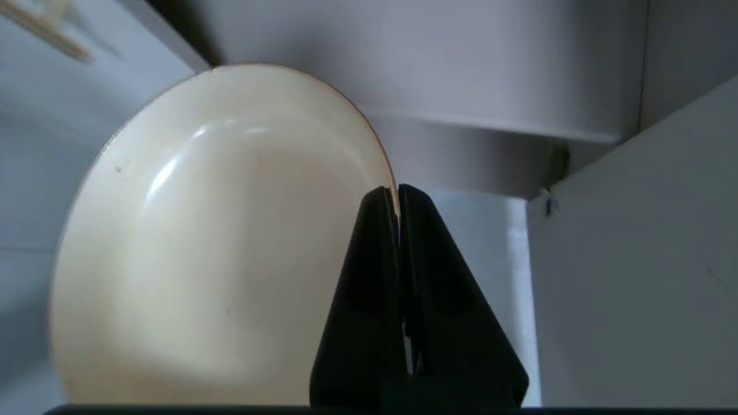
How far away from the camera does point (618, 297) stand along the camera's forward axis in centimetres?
36.3

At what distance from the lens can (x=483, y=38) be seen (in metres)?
0.399

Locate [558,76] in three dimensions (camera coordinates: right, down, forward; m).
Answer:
(0.194, -0.133, 0.382)

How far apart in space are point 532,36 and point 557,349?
1.306 ft

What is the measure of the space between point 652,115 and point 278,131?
34.9 centimetres

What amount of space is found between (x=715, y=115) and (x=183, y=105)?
33.0 cm

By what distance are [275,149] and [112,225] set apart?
80 millimetres

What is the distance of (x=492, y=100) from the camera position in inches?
15.31

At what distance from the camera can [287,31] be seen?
1.406 feet

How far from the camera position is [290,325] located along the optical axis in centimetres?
15.8

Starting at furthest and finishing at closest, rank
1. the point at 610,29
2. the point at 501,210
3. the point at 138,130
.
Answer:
the point at 501,210
the point at 610,29
the point at 138,130

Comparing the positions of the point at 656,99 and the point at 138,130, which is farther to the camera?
the point at 656,99

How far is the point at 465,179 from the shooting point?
667 millimetres

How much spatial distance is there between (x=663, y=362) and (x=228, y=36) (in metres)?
0.527

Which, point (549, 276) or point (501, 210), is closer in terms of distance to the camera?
point (549, 276)

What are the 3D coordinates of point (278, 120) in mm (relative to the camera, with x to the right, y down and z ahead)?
(-39, -38, 165)

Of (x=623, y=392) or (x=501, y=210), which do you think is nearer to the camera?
(x=623, y=392)

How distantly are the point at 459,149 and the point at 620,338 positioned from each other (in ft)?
1.306

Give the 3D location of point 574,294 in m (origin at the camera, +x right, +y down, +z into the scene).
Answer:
(0.254, 0.106, 0.462)

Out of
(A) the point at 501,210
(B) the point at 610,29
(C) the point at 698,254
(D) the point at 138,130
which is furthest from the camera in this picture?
(A) the point at 501,210

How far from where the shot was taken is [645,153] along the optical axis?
333 mm

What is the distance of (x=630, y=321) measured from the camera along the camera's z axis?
1.131ft

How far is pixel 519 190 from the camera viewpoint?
0.650m
